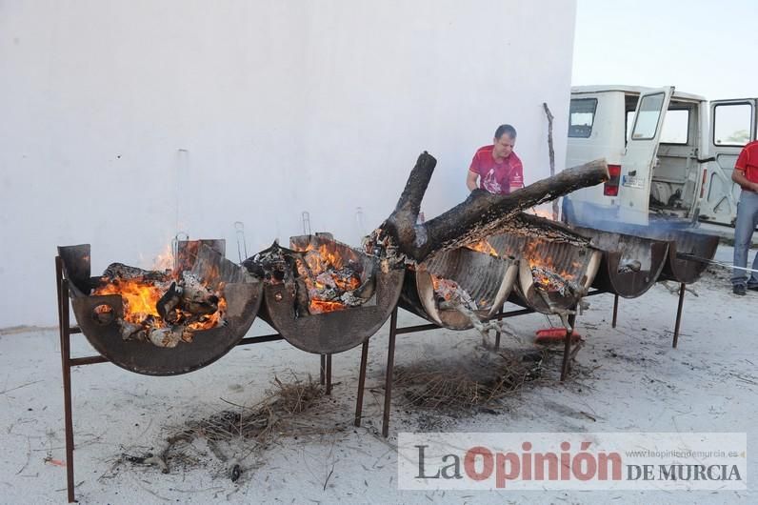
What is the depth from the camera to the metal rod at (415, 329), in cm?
280.7
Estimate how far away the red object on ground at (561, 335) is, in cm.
418.8
